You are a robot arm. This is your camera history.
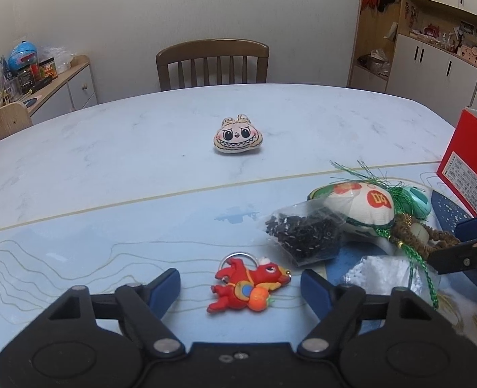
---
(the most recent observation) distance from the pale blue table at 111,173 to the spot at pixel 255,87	33.0 cm
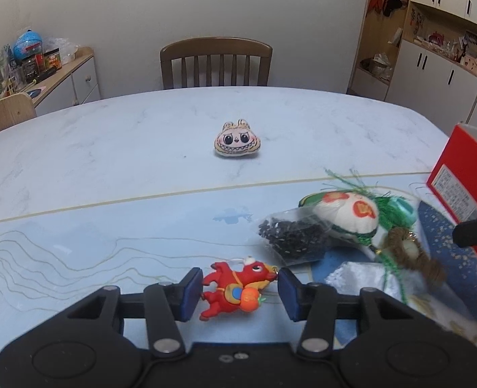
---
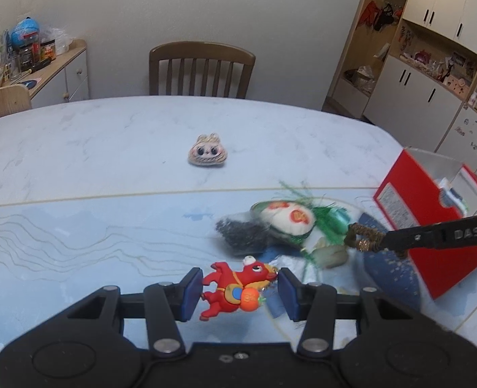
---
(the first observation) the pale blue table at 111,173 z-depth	26.3 cm
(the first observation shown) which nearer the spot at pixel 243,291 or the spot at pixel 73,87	The spot at pixel 243,291
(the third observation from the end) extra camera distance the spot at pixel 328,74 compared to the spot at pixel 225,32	25.0 cm
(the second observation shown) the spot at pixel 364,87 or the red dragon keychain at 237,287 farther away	The spot at pixel 364,87
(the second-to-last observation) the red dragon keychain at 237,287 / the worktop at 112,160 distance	24.2 cm
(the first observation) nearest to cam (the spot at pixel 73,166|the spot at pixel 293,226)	The spot at pixel 293,226
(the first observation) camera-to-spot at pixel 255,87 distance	47.0 cm
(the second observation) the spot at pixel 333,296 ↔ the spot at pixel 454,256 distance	24.9 cm
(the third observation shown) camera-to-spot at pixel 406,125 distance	194.8 cm
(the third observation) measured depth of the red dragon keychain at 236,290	14.4 cm
